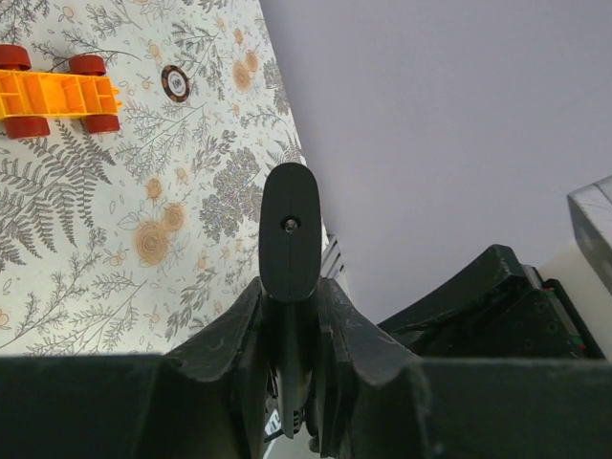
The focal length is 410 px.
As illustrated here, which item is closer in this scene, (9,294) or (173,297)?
(9,294)

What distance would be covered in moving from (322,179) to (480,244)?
0.304 m

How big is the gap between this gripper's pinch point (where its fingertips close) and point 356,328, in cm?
5.8

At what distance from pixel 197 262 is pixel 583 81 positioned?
21.73 inches

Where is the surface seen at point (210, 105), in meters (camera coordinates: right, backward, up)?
(-0.118, -0.511, 0.154)

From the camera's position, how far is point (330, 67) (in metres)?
0.660

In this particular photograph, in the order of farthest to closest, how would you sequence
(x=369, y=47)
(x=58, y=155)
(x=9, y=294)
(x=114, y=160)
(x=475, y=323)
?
(x=369, y=47) > (x=114, y=160) > (x=58, y=155) > (x=9, y=294) > (x=475, y=323)

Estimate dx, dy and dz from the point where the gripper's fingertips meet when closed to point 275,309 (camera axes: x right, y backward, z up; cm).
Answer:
(-0.4, 5.2, 0.1)

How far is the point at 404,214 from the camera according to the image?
749mm

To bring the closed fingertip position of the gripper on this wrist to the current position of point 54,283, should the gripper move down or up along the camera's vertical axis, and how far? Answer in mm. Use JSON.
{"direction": "down", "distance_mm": 23}

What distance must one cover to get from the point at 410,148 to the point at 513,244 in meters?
0.241

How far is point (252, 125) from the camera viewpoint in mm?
592

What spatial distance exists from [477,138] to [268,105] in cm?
32.6

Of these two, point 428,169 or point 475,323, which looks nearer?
point 475,323

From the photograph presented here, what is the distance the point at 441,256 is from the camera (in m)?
0.766

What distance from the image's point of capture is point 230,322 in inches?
3.80

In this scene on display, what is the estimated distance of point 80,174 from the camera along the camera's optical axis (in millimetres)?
353

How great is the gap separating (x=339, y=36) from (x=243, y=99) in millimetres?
189

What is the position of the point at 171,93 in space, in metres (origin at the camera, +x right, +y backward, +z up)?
(-0.148, -0.451, 0.150)

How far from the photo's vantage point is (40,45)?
32.8cm

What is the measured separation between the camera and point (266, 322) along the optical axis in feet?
0.329

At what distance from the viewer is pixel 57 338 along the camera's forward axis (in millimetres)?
329

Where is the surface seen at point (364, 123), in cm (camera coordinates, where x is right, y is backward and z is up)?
(9.8, -68.9, 17.6)

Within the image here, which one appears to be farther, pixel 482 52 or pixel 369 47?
pixel 369 47

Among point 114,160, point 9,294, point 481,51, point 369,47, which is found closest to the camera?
point 9,294

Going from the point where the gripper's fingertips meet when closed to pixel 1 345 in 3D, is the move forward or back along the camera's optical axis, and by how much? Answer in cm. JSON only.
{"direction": "forward", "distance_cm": 14.3}

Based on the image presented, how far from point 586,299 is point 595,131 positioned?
1.668 ft
